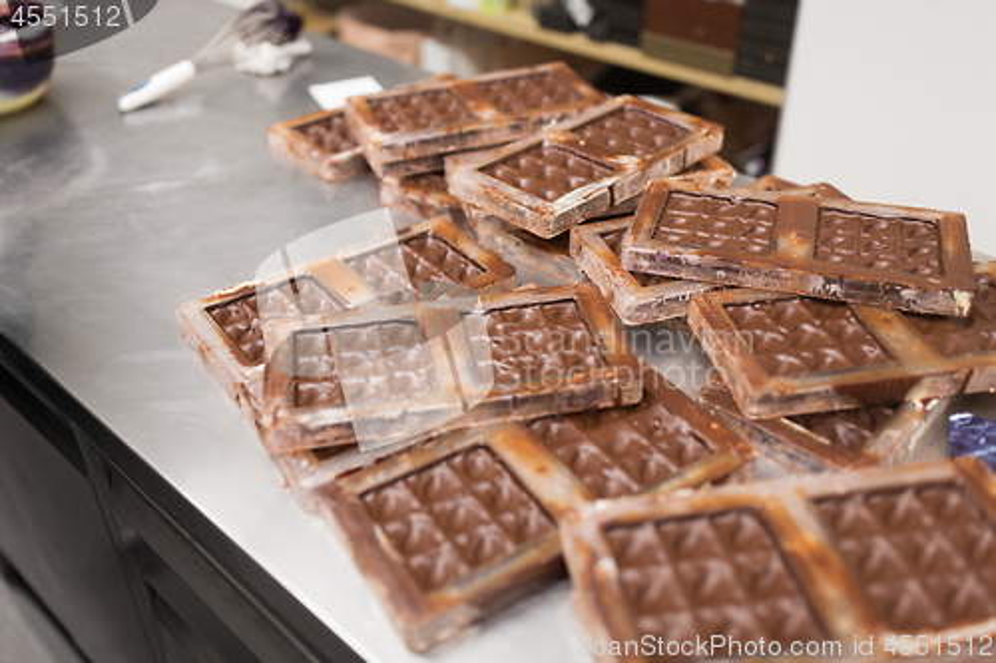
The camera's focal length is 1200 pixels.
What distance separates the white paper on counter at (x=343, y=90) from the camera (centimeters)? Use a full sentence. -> Along the camera's viewing axis, the white paper on counter at (x=343, y=90) is 137 cm out.
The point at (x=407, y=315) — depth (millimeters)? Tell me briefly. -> The depth of the point at (x=407, y=315) is 925 mm.
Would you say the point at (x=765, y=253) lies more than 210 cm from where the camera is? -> no
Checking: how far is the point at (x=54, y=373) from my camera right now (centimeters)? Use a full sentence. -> Measured from the camera, the point at (x=54, y=373) is 97 cm away.
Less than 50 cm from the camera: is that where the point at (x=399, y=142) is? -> no
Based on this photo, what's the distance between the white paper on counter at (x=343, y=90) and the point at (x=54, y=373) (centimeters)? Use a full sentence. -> The white paper on counter at (x=343, y=90) and the point at (x=54, y=373) sit about 54 cm from each other.
